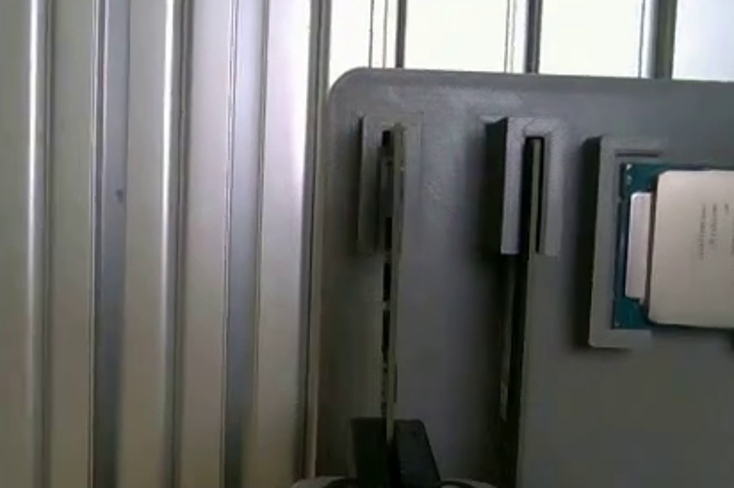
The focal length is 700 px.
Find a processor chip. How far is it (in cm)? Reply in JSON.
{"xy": [718, 250], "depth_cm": 18.6}
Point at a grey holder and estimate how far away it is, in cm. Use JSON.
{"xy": [685, 463], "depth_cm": 20.2}
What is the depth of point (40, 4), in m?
0.205
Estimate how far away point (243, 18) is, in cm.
20.8
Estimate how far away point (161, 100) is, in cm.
20.6
